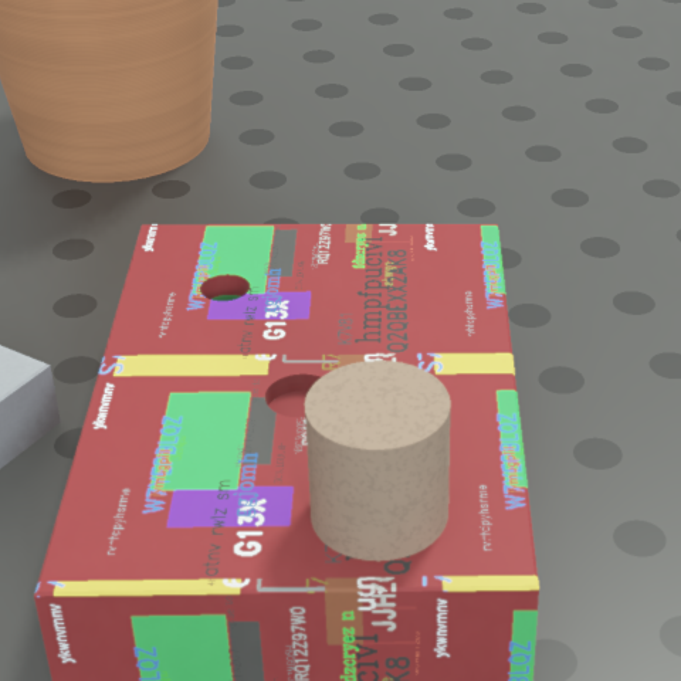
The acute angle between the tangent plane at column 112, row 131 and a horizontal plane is 82°.
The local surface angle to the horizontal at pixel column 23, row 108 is 81°.
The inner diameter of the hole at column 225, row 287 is 0.01 m.
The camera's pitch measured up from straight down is 55°.
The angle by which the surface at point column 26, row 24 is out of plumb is 8°.
